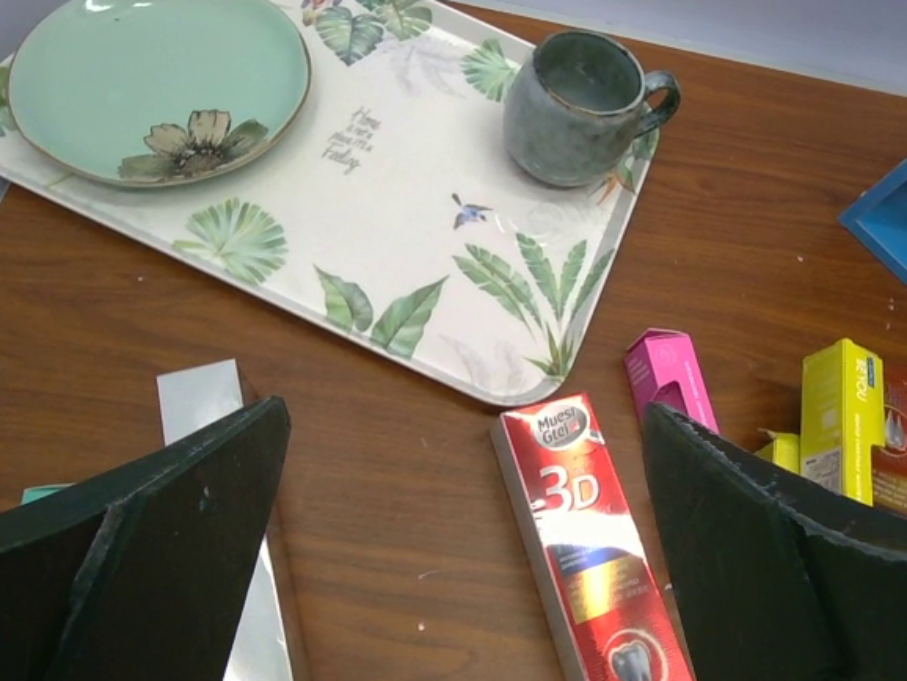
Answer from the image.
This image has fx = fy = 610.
1. If the photo were flipped horizontally, which side would the pink carton at pixel (662, 367) be on, left or right?
Left
2. Cropping away the half of the image with the part of the green plate at pixel (160, 82), which half would be kept, right or left?
Right
3. A crop window starts centred on the image; to bring it closer to the green plate at pixel (160, 82), should it slide left or right?
Left
4. Which way, right or left, should a helper shove the grey mug, as seen by the camera, so the gap between it and the gripper shrinks?
Left
